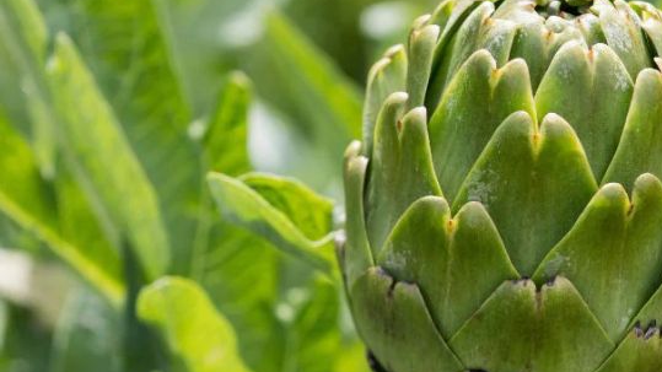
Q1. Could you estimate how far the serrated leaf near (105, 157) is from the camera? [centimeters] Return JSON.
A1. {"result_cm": 63.3}

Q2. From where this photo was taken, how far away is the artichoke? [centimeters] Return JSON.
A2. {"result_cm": 51.9}

